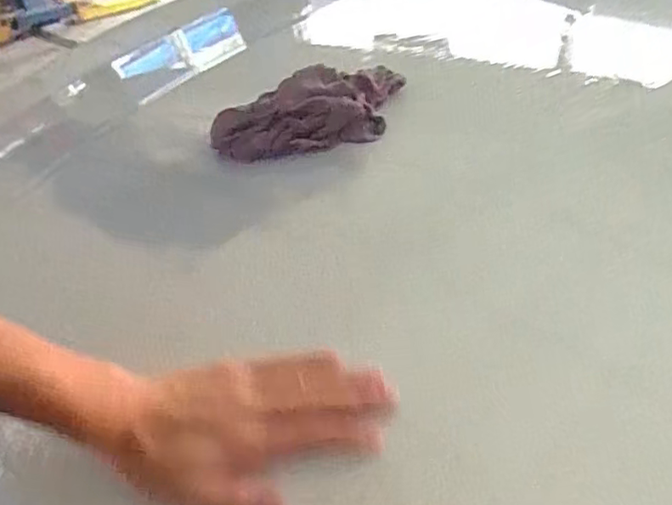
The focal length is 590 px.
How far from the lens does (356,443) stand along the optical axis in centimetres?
35.1

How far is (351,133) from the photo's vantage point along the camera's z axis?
0.59 meters

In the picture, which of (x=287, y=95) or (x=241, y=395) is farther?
(x=287, y=95)

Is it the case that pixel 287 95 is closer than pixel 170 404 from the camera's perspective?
No

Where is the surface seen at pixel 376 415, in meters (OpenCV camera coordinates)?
(0.025, 0.101, 0.356)

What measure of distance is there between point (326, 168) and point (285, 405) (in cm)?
31.6

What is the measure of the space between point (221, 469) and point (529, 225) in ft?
1.22

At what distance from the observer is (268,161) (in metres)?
0.63

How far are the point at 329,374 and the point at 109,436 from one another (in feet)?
0.46

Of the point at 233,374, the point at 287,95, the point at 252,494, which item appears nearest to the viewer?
the point at 252,494

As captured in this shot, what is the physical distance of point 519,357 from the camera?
0.64 meters

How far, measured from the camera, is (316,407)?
360 millimetres

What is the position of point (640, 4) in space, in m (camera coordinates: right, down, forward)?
(0.581, -0.470, 1.148)

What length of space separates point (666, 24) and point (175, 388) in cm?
121.9

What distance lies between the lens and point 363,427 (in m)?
0.35

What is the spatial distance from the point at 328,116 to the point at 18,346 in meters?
0.35

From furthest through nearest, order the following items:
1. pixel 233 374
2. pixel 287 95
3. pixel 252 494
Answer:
pixel 287 95
pixel 233 374
pixel 252 494

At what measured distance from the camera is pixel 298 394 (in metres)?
0.36

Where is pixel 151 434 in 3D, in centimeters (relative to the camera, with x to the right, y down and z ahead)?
(-11.2, 11.1, 35.1)

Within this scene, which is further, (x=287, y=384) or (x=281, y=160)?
(x=281, y=160)

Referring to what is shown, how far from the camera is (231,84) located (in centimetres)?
100.2

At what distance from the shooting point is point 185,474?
0.34 m

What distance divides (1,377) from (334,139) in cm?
36.7
